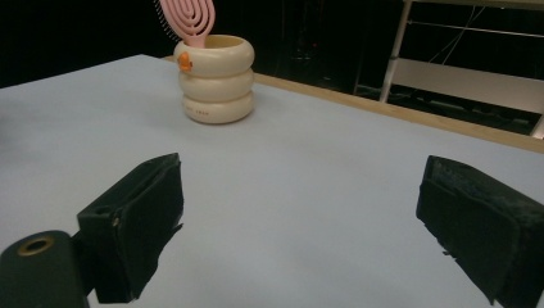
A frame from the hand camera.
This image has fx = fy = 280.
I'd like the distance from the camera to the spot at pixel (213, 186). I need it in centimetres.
Estimated at 27.2 cm.
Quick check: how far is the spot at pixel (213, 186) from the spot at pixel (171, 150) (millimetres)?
It comes to 85 mm.
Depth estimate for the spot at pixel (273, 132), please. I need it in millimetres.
Roughly 361 mm.
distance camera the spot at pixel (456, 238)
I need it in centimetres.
Depth: 7.6 cm.
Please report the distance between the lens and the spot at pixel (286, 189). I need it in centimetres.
About 27.1 cm.
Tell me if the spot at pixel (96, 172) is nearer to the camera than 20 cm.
no
